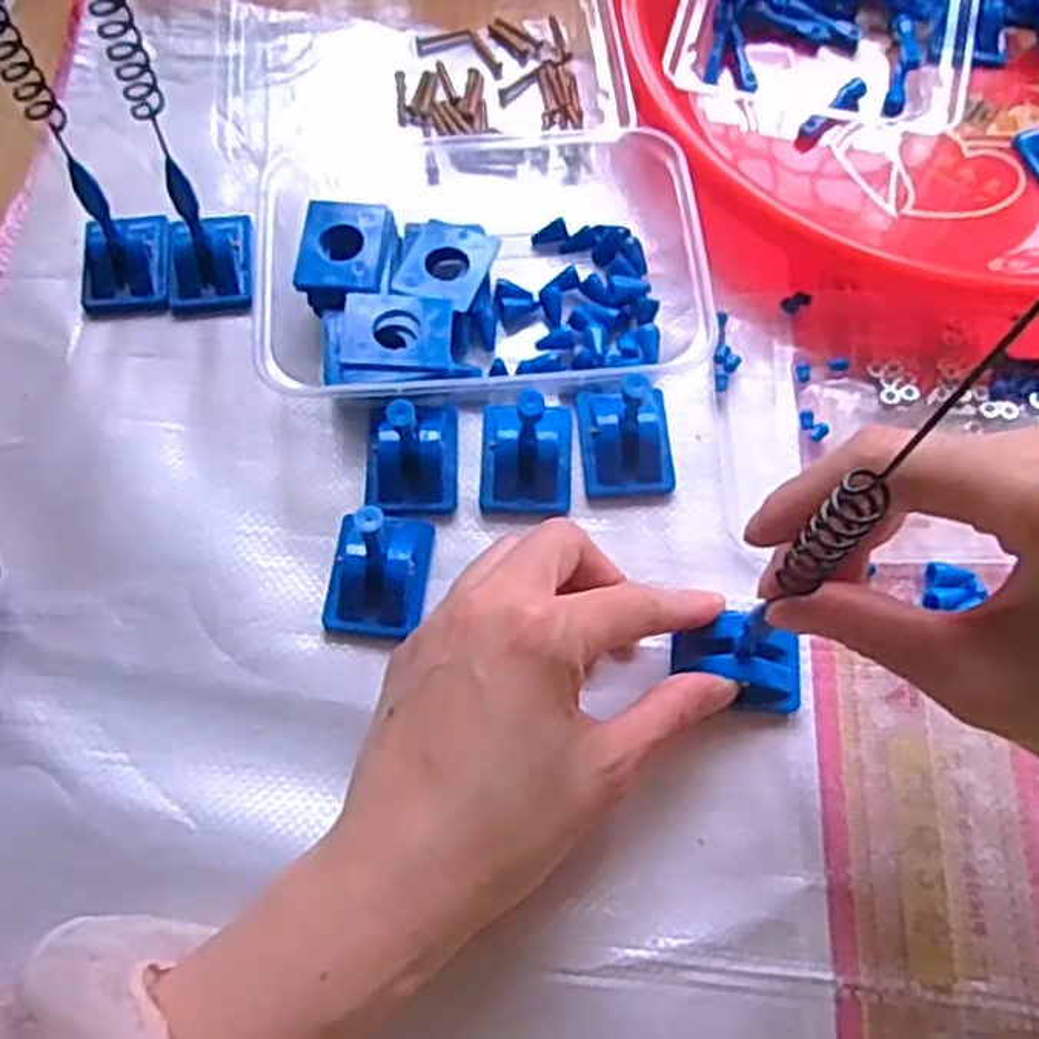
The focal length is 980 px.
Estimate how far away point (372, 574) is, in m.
0.330
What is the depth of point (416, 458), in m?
0.353
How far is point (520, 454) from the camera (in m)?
0.348
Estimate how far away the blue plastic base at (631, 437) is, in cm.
36.6
